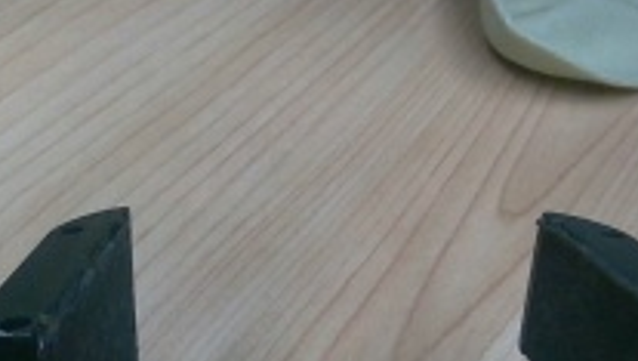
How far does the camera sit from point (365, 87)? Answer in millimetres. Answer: 180 mm
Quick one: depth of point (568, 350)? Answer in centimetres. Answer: 8.8 cm
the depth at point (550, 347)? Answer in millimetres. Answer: 92 mm
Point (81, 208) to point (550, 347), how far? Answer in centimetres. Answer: 9.7 cm
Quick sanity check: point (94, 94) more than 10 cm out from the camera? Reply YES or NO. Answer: YES
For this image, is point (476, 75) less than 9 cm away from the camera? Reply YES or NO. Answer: NO
